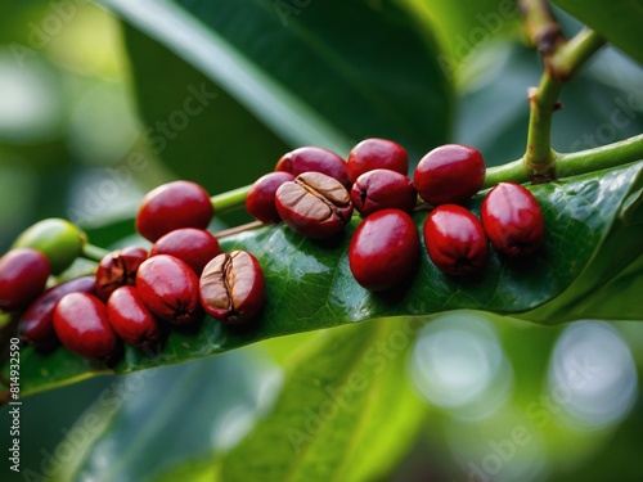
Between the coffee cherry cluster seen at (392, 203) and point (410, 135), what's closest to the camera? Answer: The coffee cherry cluster seen at (392, 203).
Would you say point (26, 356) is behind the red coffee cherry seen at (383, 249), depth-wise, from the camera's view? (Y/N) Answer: Y
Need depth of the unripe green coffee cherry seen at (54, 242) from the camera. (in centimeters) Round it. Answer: Roughly 26 cm.
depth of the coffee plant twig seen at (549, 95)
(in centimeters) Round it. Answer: 21 cm or so.
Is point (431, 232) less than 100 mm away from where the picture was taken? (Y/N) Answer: N
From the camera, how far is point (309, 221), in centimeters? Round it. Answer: The camera is 23 cm from point (309, 221).
